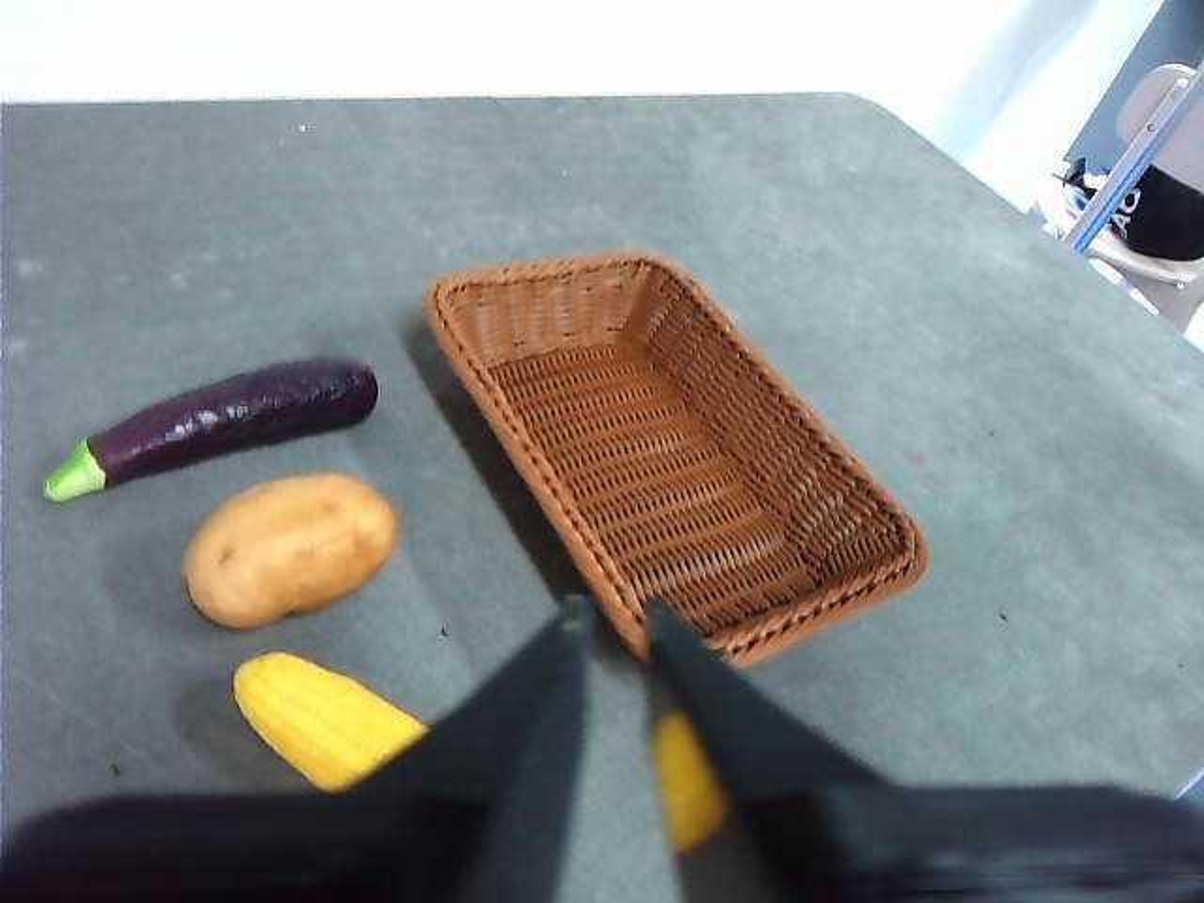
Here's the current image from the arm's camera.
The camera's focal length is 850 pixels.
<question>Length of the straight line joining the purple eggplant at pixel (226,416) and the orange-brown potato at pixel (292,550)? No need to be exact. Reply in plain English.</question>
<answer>Around 11 cm.</answer>
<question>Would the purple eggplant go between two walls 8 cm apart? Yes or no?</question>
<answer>yes</answer>
